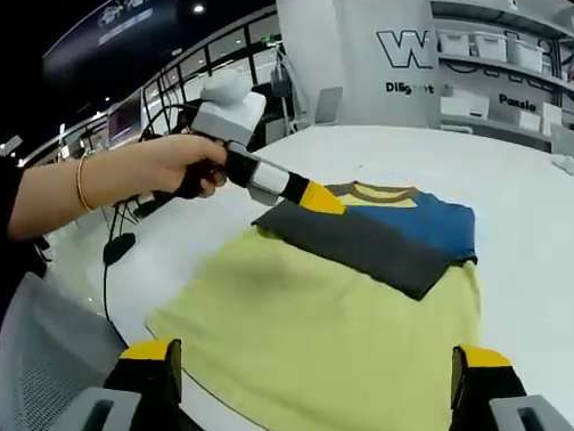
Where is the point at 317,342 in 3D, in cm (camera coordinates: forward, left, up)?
(19.9, -2.6, -11.7)

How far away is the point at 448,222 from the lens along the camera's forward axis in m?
0.297

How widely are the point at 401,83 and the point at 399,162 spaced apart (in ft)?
7.247

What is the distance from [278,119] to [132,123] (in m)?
2.146

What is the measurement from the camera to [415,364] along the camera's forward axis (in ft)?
0.500

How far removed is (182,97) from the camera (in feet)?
14.036

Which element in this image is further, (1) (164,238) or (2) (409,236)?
(1) (164,238)

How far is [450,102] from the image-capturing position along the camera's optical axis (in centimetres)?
151.0

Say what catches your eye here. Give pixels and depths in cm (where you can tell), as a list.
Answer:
- round white table (571, 259)
- brown collar (386, 200): 39.4 cm

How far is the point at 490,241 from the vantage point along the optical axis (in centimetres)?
25.0

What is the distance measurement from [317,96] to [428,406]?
2671 millimetres

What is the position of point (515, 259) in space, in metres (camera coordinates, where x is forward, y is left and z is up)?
(0.207, -0.302, -0.051)

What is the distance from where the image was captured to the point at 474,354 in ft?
0.216

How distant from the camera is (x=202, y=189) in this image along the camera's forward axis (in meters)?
0.240

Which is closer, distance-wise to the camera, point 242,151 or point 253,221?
point 242,151

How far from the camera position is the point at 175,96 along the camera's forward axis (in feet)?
14.302

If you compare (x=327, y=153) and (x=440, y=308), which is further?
(x=327, y=153)

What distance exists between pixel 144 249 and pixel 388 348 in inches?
18.72
